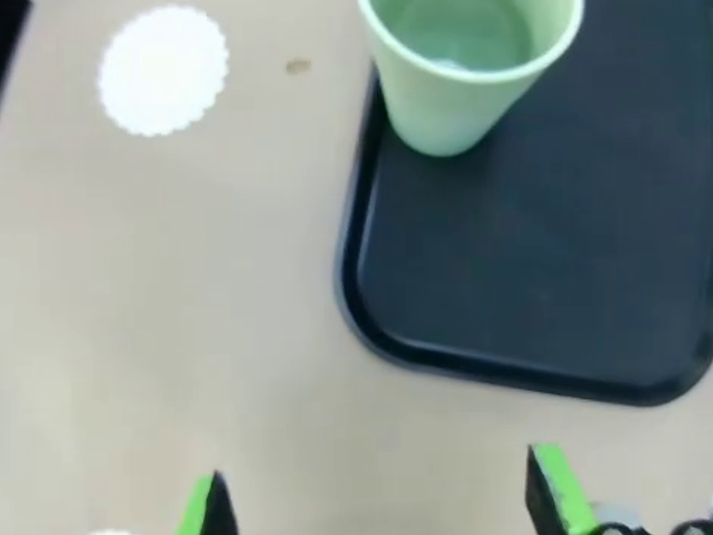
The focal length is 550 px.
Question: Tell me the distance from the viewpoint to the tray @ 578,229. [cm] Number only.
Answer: 33.3

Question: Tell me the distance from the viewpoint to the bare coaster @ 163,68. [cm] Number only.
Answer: 35.4

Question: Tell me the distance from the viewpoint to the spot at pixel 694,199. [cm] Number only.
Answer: 32.9

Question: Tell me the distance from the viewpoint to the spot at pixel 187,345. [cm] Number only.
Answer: 34.7

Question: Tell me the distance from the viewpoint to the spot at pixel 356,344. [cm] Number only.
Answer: 34.1

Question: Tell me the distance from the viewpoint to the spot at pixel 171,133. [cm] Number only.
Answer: 35.2

